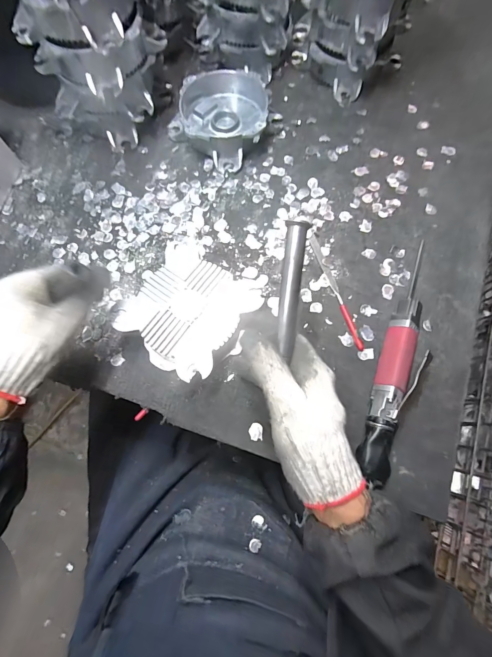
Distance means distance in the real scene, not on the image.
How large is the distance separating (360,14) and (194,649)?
27.62 inches

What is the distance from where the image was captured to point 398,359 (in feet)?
1.202

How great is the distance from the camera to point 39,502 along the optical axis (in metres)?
1.099

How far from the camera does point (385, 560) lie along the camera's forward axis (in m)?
0.249

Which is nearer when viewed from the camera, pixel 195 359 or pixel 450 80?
pixel 195 359

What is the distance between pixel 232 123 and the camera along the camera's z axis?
502 millimetres

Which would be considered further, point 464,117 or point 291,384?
point 464,117

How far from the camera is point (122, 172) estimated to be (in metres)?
0.495

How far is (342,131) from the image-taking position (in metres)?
0.503

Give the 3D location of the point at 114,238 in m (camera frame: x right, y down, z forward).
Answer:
(-0.182, -0.124, 0.459)

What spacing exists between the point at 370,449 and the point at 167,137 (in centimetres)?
51.2

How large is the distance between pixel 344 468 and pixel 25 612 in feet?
4.240

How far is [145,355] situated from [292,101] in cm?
45.6

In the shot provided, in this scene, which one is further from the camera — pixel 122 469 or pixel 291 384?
pixel 122 469

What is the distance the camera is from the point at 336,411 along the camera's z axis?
0.278 metres

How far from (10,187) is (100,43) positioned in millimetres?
237

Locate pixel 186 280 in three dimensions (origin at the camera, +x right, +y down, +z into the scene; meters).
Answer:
(-0.070, -0.056, 0.391)

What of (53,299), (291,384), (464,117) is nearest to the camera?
(291,384)

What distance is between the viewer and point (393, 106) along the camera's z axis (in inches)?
20.35

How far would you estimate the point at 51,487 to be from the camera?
44.23 inches

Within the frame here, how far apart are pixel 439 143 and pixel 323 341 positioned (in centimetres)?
35.9

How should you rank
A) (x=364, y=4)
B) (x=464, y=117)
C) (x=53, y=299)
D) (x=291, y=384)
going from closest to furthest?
(x=291, y=384) < (x=53, y=299) < (x=364, y=4) < (x=464, y=117)

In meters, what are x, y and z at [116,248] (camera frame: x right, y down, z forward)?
(-0.177, -0.109, 0.454)
